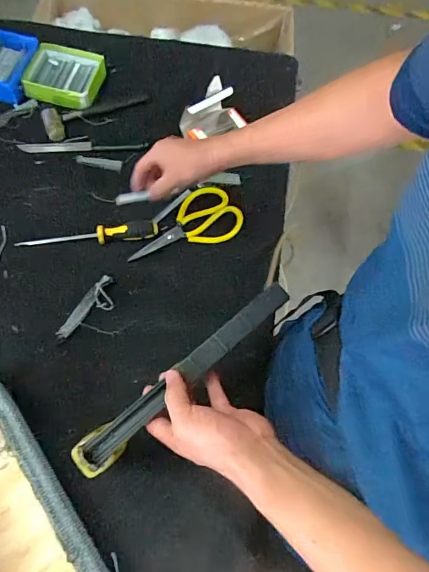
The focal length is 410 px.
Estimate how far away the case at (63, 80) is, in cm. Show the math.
Edge pixels: (26, 66), (101, 86)
True size across the line of sight: about 16.1 cm
Size in pixels = sqrt((101 - 26)^2 + (86 - 66)^2) = 78 px
Distance from the camera = focal length * true size / size in pixels = 410 * 16.1 / 78 = 84.6 cm
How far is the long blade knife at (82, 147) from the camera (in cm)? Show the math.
Edge pixels: (17, 148), (149, 144)
True size across the line of sight: about 26.1 cm
Size in pixels = sqrt((149 - 17)^2 + (148 - 144)^2) = 132 px
Distance from the camera = focal length * true size / size in pixels = 410 * 26.1 / 132 = 81.1 cm
